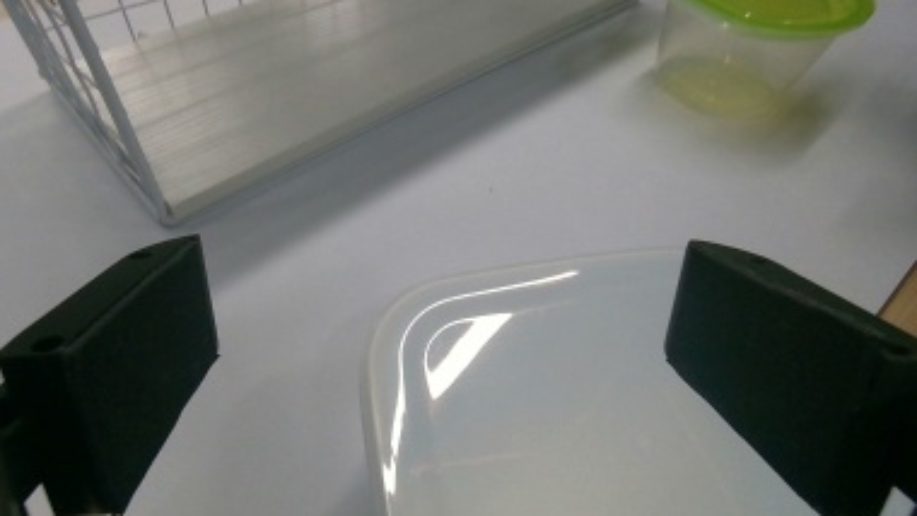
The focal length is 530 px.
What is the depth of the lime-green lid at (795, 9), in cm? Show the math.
Physical span ~ 8.3 cm
Endpoints: (710, 9), (872, 9)
Span in the image = 872 - 710 = 162 px
Distance from the camera = focal length * physical span / span in the image = 530 * 8.3 / 162 = 27.2 cm
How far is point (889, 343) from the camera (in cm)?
6.4
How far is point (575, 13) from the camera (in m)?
0.368
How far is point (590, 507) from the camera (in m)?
0.174
